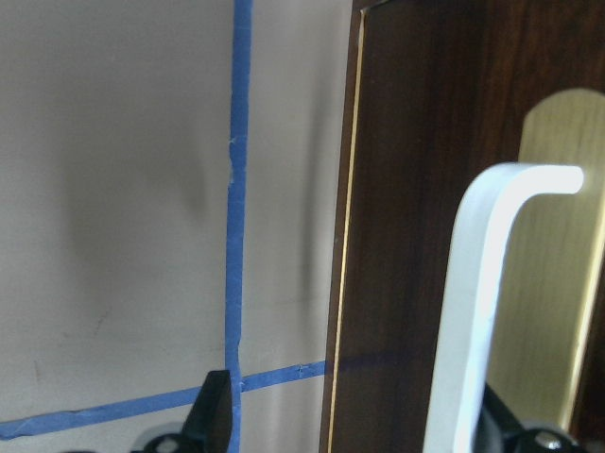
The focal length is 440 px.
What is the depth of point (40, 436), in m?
0.23
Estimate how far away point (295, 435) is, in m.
0.29
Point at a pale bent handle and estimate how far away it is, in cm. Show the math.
Position in the image: (492, 202)
Edges: (427, 420), (533, 164)
Span in pixels = sqrt((533 - 427)**2 + (420 - 164)**2) = 277 px
True span ~ 8.4 cm
Depth = focal length * true span / span in pixels = 440 * 8.4 / 277 = 13.3 cm
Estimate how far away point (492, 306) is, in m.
0.12
